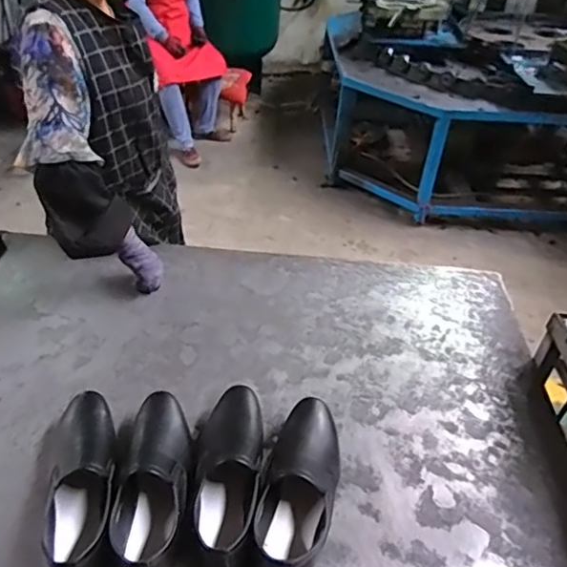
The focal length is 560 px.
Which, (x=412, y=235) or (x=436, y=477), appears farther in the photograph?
(x=412, y=235)

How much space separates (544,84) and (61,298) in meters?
2.198

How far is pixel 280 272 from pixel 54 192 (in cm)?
49.3

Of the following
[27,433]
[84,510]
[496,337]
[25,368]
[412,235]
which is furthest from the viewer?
[412,235]

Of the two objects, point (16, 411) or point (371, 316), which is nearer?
point (16, 411)

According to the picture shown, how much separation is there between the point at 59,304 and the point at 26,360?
15.6cm

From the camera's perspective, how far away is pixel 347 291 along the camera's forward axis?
1185mm

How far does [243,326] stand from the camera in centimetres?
107.0

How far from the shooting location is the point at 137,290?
111.2 cm

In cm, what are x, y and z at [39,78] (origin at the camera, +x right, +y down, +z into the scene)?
(-42.0, -35.2, 93.2)

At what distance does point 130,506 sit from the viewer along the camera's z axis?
2.481 feet

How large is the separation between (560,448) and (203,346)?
2.029 ft

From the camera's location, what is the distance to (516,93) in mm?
2479

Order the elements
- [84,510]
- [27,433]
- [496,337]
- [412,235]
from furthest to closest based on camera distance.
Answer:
[412,235]
[496,337]
[27,433]
[84,510]

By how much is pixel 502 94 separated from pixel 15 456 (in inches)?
95.37

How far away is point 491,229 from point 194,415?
7.471ft

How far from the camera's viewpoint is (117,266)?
1.180 m

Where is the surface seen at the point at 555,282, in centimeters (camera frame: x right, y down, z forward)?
(116.5, -0.3, 252.0)

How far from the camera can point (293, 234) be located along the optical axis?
8.788 feet

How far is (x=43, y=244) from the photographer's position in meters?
1.245

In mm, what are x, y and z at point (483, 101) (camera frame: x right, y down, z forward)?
(869, -794, 2549)

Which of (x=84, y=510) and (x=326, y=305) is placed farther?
(x=326, y=305)

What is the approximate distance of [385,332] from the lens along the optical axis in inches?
42.95
